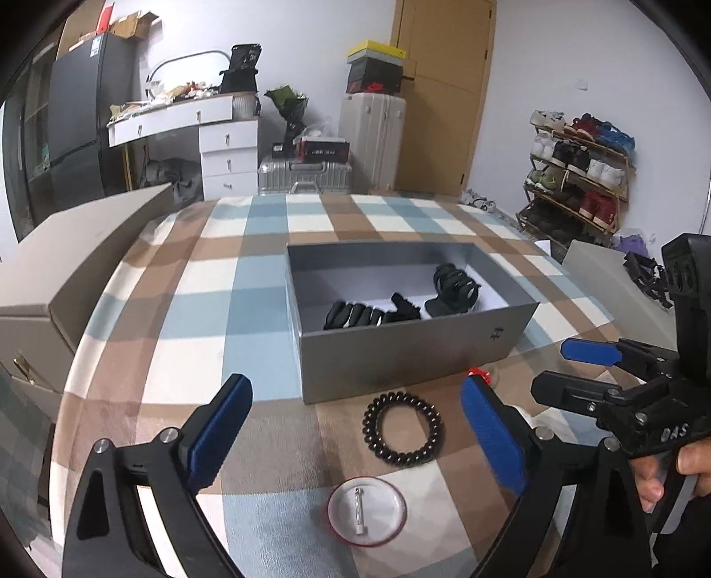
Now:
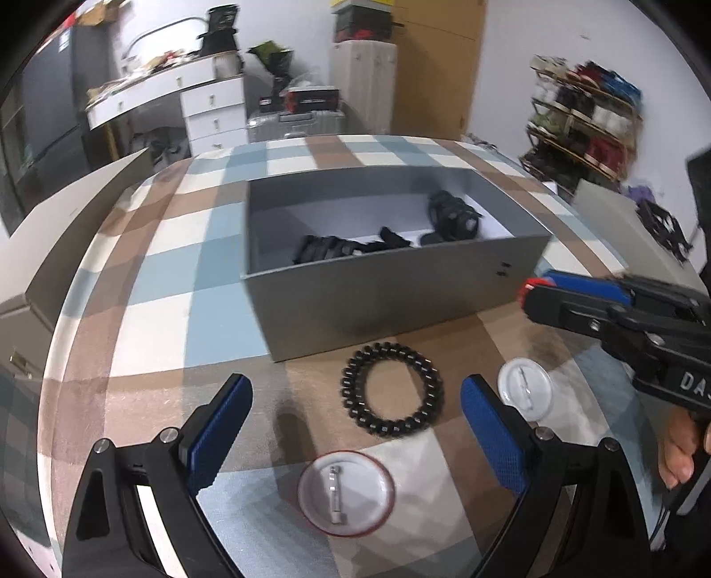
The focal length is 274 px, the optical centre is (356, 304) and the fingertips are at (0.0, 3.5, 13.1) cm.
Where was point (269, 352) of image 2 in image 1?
[301, 396]
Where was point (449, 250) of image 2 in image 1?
[454, 320]
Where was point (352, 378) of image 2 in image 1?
[372, 419]
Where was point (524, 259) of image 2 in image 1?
[515, 324]
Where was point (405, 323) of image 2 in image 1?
[415, 377]
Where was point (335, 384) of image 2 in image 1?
[357, 423]
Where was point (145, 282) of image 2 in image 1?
[177, 319]
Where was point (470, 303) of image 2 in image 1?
[468, 361]
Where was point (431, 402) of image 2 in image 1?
[435, 438]
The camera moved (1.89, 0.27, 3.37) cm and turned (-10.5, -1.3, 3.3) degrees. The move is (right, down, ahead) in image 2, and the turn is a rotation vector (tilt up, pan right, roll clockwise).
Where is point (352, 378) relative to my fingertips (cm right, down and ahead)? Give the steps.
Same point in image 1: (372, 419)
Lens distortion: small
Without the rotation = (372, 419) rotated by (10.5, 1.3, -3.3) degrees = (382, 363)
Shift in x = 382 - 352 = 30 px
Pixels from centre = 382 - 356 = 26 px
Depth = (focal length * move right - pixels from centre * move ahead) / shift = (274 * 1.89 - 26 * 3.37) / 30 = (517.86 - 87.62) / 30 = 430.24 / 30 = 14.3 cm
Right of the camera = (x - centre x) * depth / focal length = (352 - 356) * 14.3 / 274 = -0.2 cm
Down from the camera = (y - centre y) * depth / focal length = (378 - 304) * 14.3 / 274 = 3.9 cm
Offset = (right, down, depth) - fingertips = (-0.2, 3.9, 14.3) - (0.0, 3.5, 13.1) = (-0.2, 0.4, 1.2) cm
Would the fingertips close on that exact spot? maybe
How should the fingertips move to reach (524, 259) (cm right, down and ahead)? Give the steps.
Same point in image 1: (515, 324)
Lens distortion: too large to triangulate
Depth ≈ 14.8 cm
Right of the camera ≈ 10.6 cm
Down from the camera ≈ -2.8 cm
Offset = (right, down, depth) - fingertips = (10.6, -2.8, 14.8) - (0.0, 3.5, 13.1) = (10.6, -6.3, 1.7) cm
Would the fingertips close on that exact spot? no
